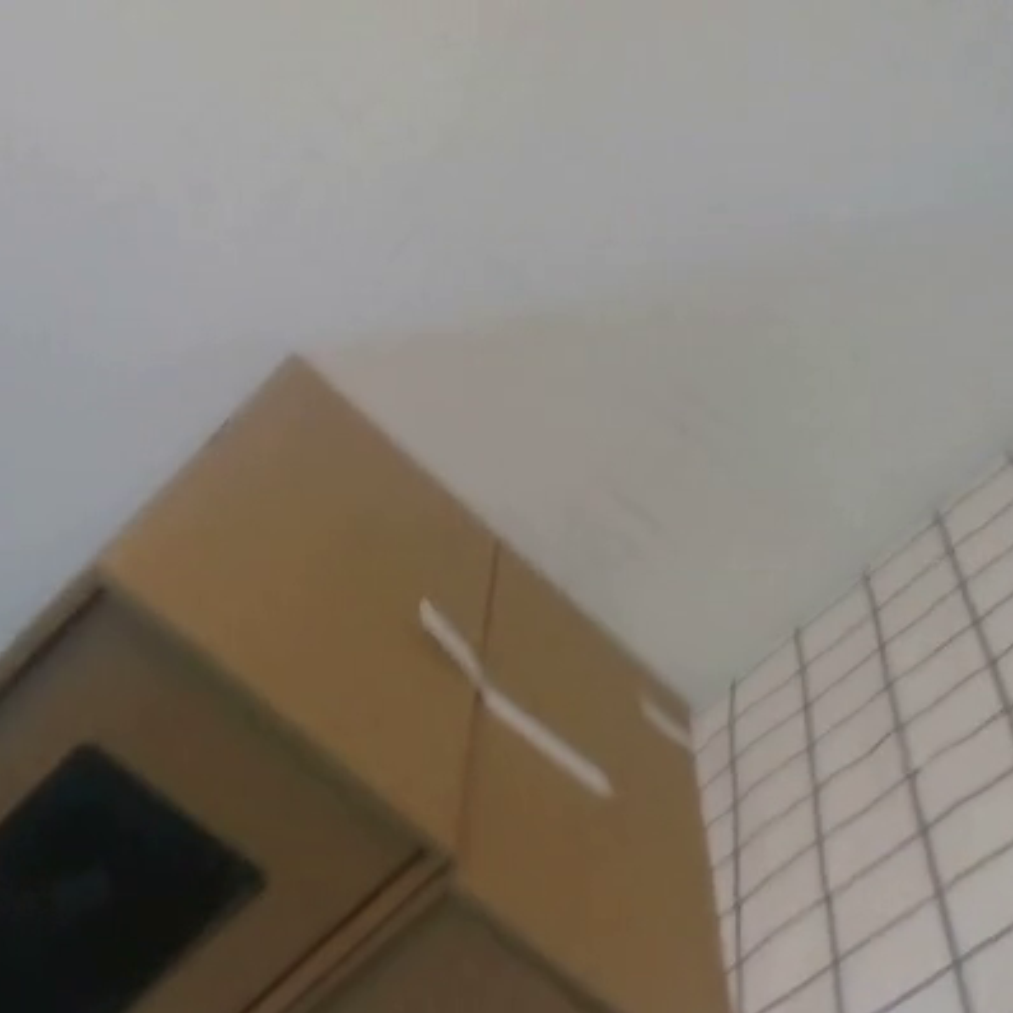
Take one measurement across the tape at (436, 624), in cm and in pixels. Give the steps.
Physical size ≈ 10.5 cm
Edge pixels: (420, 619), (605, 798)
Size in the image = sqrt((605 - 420)^2 + (798 - 619)^2) = 257 px
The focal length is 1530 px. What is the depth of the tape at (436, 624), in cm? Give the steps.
Distance = focal length * physical size / size in the image = 1530 * 10.5 / 257 = 62.5 cm
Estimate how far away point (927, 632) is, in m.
0.667
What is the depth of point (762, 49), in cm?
65.9
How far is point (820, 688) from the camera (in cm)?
70.8
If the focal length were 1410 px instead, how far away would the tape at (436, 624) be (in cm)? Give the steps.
Distance = focal length * physical size / size in the image = 1410 * 10.5 / 257 = 57.6 cm
